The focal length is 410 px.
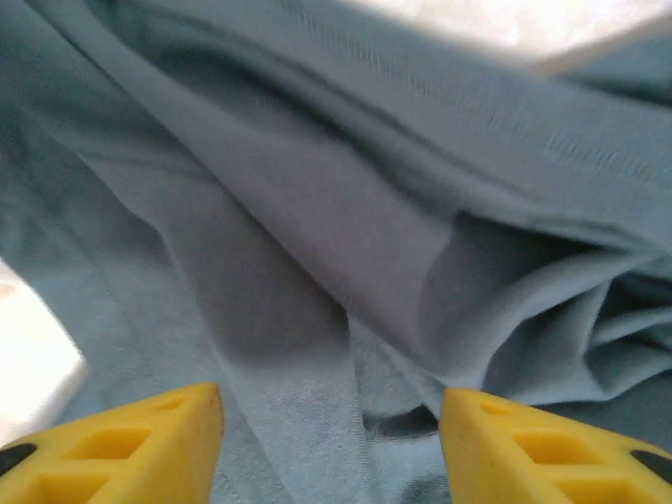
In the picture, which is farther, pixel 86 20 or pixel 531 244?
pixel 531 244

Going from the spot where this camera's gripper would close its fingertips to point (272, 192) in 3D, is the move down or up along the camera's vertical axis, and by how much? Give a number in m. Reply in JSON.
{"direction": "up", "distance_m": 0.054}

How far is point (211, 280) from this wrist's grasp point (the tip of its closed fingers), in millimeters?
60

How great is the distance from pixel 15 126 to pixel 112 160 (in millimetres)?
32

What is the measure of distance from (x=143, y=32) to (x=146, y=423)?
4.60 inches

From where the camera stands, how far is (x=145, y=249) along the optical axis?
140mm

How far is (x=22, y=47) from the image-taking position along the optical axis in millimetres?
125

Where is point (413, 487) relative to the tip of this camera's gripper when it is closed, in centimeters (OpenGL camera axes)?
(2.9, -4.8, -5.1)

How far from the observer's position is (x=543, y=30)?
0.493 ft

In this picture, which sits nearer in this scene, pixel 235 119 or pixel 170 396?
pixel 170 396

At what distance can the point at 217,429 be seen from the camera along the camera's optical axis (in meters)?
0.09

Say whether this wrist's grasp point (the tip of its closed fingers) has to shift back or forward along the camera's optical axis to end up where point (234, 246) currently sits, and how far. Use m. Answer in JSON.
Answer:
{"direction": "forward", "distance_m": 0.040}

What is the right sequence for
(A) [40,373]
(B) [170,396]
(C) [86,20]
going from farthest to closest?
(A) [40,373] > (C) [86,20] > (B) [170,396]

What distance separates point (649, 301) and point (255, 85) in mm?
160

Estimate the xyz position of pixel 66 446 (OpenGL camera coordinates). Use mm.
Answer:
(-42, -30, -65)

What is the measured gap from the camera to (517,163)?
0.13 metres

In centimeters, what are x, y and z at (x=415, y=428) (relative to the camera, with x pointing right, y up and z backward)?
(2.9, -5.9, -13.9)

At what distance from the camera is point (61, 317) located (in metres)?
0.14

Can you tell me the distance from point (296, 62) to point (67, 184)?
0.09m

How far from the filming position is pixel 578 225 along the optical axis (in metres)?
0.14

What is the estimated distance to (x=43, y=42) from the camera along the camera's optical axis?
12.5 centimetres

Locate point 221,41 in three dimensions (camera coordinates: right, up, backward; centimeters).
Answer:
(-3.3, 6.6, -12.6)

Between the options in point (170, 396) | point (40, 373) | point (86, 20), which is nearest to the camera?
point (170, 396)

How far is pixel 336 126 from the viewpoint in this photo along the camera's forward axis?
136 millimetres

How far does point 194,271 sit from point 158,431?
0.223 feet

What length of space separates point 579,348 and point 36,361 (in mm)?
188
